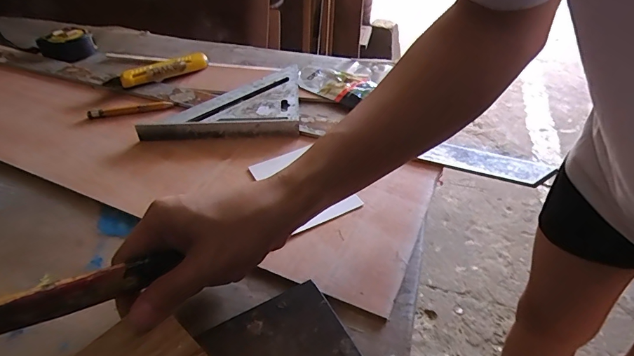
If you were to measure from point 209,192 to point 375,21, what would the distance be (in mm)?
1829

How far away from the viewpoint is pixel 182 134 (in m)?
0.449

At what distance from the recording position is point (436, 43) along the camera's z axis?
33.3 cm

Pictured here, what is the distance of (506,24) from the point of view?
0.329 metres

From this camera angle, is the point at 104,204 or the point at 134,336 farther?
the point at 104,204

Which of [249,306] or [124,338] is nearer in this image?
[124,338]

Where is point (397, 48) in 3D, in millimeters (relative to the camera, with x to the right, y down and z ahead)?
(403, -650, 1980)

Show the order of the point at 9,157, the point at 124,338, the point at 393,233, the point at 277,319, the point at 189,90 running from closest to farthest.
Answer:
the point at 124,338
the point at 277,319
the point at 393,233
the point at 9,157
the point at 189,90

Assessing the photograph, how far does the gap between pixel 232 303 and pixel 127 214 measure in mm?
143

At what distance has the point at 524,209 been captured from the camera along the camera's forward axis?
4.641 feet

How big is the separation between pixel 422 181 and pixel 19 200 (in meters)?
0.402

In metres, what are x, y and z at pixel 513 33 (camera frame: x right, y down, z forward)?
(0.164, -0.121, 0.330)

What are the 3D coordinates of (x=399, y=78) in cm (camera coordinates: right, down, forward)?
(6.9, -8.4, 33.0)

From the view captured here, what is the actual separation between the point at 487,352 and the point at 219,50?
0.994 m

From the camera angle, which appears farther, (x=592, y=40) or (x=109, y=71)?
(x=109, y=71)

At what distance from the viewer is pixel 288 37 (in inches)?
56.08

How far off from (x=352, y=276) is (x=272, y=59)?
42.5cm

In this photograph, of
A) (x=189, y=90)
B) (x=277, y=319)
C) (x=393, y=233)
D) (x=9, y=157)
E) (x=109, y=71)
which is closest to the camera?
(x=277, y=319)

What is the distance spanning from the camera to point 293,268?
1.055ft

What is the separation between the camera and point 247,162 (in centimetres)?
42.8

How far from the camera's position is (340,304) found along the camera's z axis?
0.301 meters

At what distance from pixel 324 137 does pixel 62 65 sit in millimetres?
512

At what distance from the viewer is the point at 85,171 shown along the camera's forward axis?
0.414 metres
